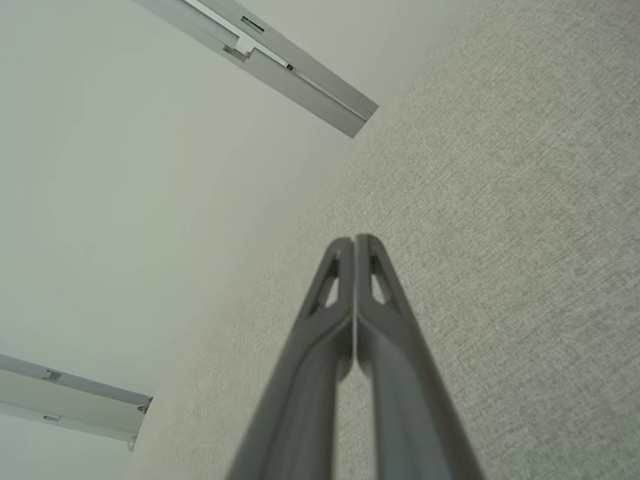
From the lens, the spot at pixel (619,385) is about 14.1 centimetres away.
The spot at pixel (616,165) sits 16.8 centimetres from the camera.
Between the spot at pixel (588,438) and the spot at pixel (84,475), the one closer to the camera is the spot at pixel (588,438).
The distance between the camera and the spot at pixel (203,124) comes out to 73.8 centimetres.
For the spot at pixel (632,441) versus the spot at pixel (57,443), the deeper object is the spot at pixel (57,443).
